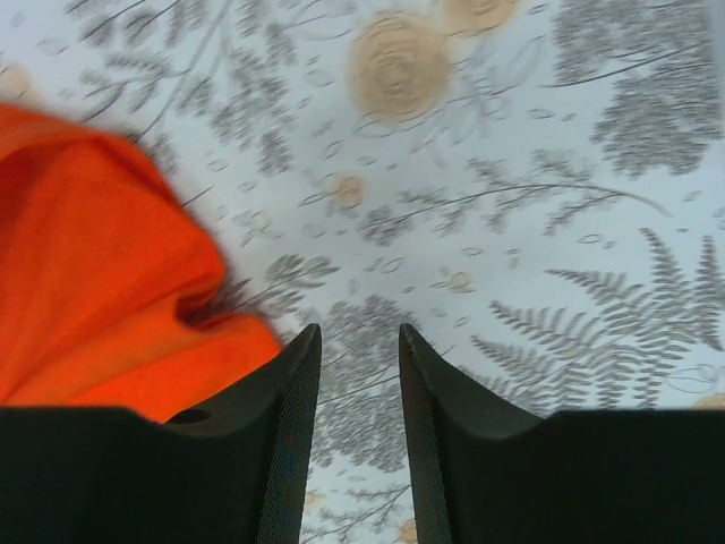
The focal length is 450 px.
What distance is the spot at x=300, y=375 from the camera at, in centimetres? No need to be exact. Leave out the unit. 10
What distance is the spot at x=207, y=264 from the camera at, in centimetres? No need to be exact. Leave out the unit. 20
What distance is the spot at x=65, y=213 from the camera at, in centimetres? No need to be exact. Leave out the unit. 19
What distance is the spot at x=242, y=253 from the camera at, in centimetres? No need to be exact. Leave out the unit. 20
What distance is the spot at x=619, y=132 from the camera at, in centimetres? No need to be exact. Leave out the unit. 18
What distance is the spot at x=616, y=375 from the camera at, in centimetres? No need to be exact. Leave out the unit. 22
